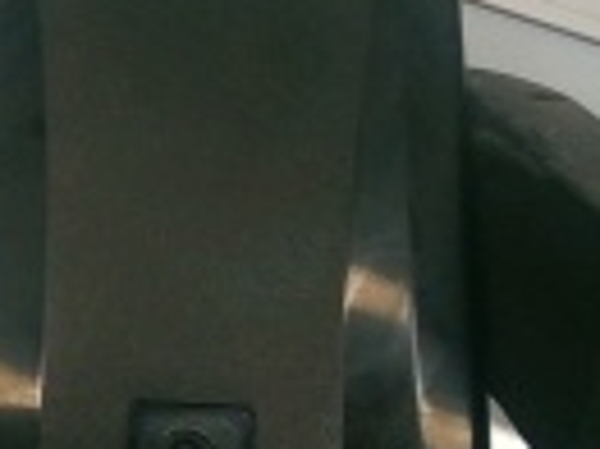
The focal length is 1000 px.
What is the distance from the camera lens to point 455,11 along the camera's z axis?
0.096 m

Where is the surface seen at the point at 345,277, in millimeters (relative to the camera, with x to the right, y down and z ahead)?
(3, 4, 83)

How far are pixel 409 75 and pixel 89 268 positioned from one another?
0.110 ft

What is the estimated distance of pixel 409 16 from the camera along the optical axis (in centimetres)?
9.4

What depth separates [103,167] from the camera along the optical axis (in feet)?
0.273

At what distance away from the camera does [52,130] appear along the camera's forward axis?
84 mm

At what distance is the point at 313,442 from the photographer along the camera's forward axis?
7.8 centimetres

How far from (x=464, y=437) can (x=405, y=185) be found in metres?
0.021

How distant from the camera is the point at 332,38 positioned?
0.299 feet

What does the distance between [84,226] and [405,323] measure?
0.027 m

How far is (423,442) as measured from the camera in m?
0.081

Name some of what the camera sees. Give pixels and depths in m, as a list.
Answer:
- black whiteboard eraser (199, 295): 0.081 m

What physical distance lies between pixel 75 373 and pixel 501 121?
1.69 inches

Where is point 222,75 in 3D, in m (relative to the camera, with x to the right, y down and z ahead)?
(-0.007, -0.013, 0.088)

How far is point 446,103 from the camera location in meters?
0.092
